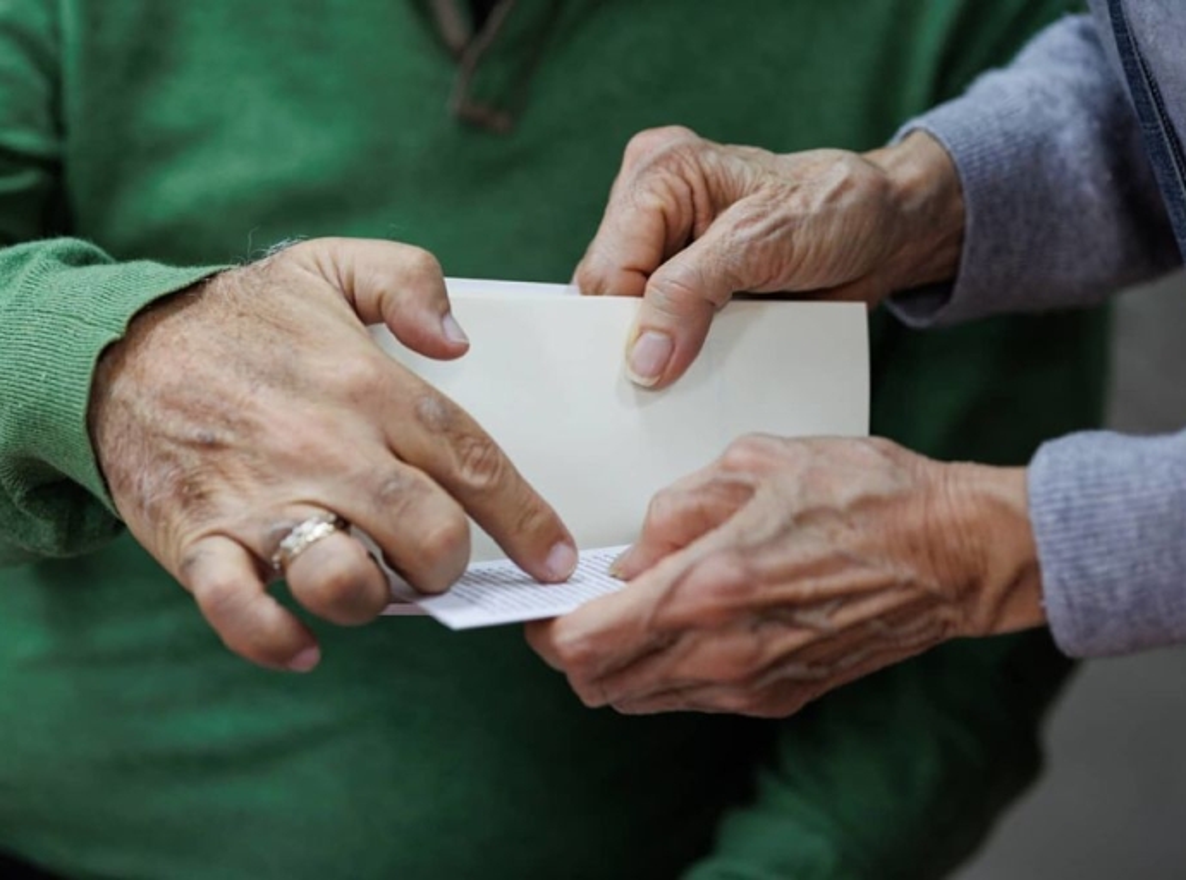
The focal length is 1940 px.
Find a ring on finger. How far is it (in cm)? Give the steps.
Pixel: (305, 538)
Edge pixels: (272, 562), (339, 516)
Apparent size = √((339 − 272)² + (562 − 516)²) = 81 px
Actual size ≈ 2.2 cm
Distance from the camera = focal length × actual size / apparent size = 1940 × 2.2 / 81 = 52.7 cm
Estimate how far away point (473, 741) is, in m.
0.70
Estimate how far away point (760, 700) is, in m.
0.58
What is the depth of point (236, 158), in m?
0.68
